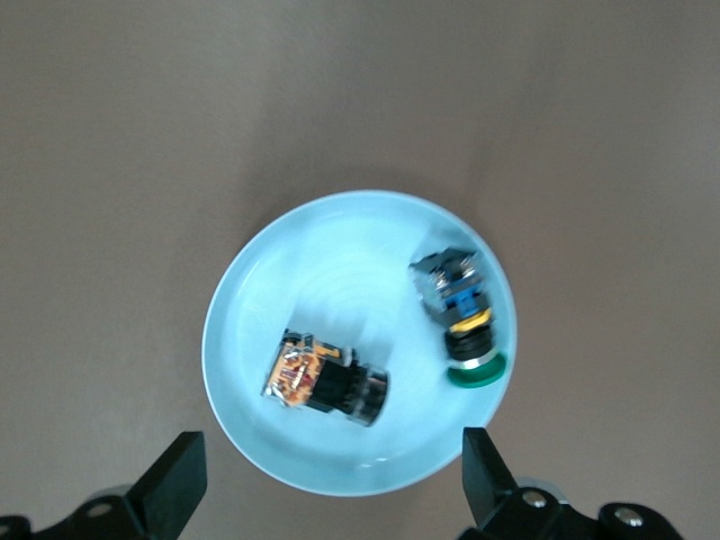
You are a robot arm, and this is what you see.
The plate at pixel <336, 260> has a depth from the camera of 25.8 centimeters.
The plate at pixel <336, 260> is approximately 18.4 centimeters in width.
